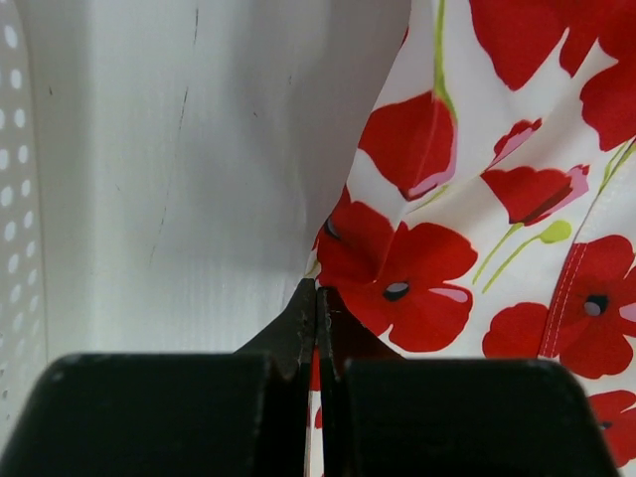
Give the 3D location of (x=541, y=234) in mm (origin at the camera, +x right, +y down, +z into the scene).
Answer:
(89, -1, 156)

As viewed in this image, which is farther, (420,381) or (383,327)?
(383,327)

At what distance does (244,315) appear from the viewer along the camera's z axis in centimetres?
16.4

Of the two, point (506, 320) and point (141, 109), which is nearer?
point (141, 109)

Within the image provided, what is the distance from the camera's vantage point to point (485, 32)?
116 millimetres

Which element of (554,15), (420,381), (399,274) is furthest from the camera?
(399,274)

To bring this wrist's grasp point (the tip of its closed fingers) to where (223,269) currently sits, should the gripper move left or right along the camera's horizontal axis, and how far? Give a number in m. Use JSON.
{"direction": "left", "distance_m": 0.038}

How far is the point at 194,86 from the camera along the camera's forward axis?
13.0cm

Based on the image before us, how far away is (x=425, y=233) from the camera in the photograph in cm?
14.7

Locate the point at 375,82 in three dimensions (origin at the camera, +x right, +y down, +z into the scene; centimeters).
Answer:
(1.8, -5.2, 13.0)

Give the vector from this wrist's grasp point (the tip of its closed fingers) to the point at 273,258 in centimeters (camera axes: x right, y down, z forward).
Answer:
(-1.7, -0.9, 0.4)

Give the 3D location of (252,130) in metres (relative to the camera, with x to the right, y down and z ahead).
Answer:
(-0.024, -0.038, 0.135)

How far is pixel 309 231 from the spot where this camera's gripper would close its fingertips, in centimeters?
2.1

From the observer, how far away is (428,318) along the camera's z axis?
162 millimetres

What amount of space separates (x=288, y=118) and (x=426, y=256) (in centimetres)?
7.4

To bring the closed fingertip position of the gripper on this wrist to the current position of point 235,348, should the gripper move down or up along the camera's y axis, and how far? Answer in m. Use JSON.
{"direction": "down", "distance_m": 0.032}

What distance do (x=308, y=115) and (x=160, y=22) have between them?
55mm

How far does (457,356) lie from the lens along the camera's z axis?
16.9 centimetres

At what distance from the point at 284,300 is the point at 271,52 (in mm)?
94

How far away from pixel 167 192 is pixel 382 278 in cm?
8.8

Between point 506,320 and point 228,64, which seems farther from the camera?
point 506,320

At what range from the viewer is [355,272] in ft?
0.47

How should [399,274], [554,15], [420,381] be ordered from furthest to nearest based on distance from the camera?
[399,274]
[554,15]
[420,381]

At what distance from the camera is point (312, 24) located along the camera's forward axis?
0.12 metres

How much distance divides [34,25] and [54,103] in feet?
0.07

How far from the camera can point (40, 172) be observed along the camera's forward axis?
0.446ft

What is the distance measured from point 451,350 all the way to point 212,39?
0.501ft
